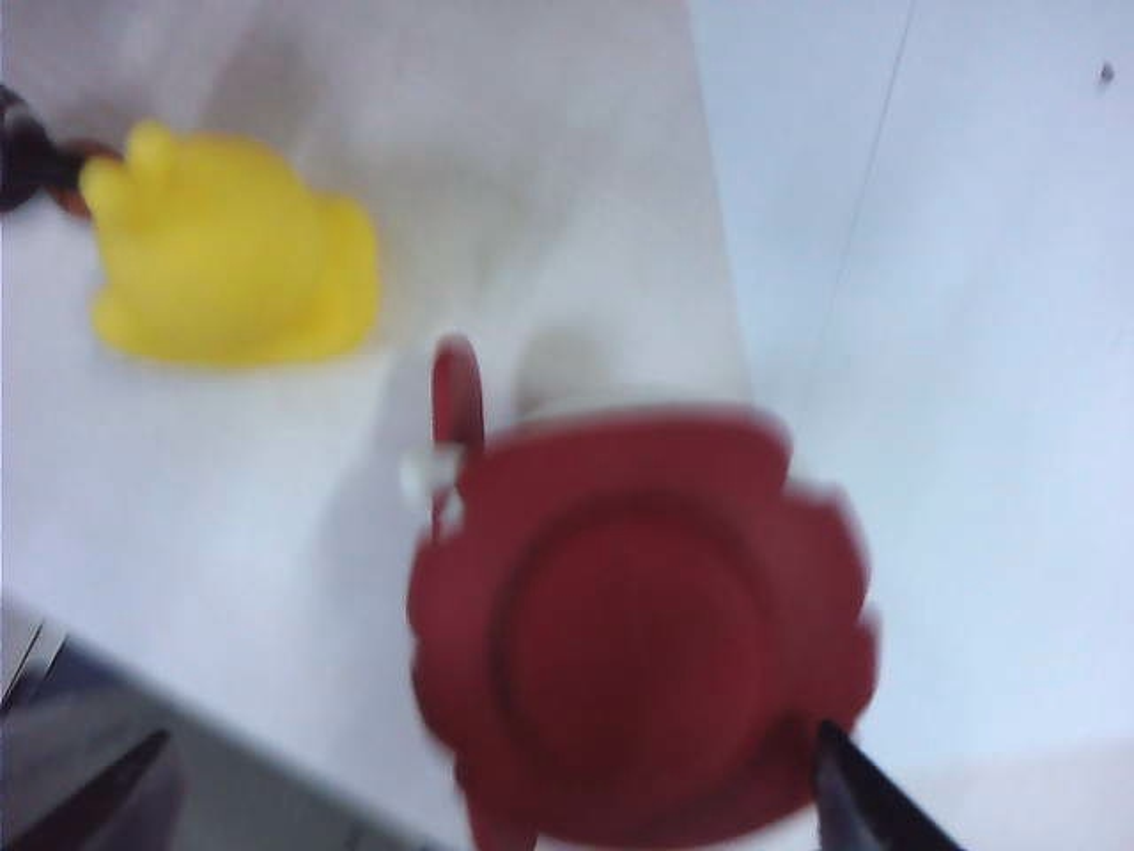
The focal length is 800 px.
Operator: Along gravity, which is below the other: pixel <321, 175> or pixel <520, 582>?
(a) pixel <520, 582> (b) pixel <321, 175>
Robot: (b) pixel <321, 175>
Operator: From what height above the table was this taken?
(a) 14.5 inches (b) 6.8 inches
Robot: (b) 6.8 inches
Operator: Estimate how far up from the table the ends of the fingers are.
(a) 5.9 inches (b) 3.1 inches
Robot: (b) 3.1 inches
